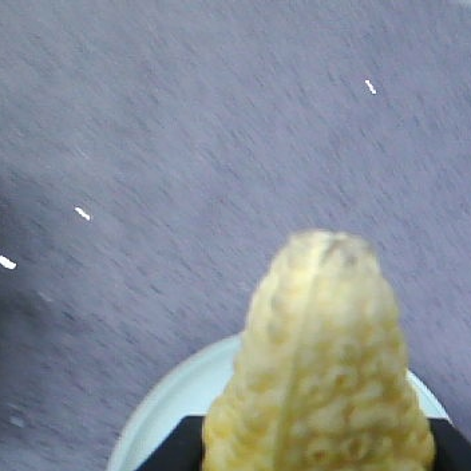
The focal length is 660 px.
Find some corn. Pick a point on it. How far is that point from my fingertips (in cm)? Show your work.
Where the fingertips would meet: pixel (320, 467), depth ≈ 12.0 cm
Corn: pixel (316, 438), depth ≈ 9.1 cm
Ahead = object depth - fingertip depth = 9.1 - 12.0 = -2.9 cm
Right of the fingertips ≈ -0.1 cm
Down from the fingertips ≈ -1.1 cm
Total distance = sqrt(ahead^2 + right^2 + down^2) = sqrt((-2.9)^2 + (-0.1)^2 + (-1.1)^2) = 3.1 cm
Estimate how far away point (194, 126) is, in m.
0.444
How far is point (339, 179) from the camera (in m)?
0.457
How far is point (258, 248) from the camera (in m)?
0.422
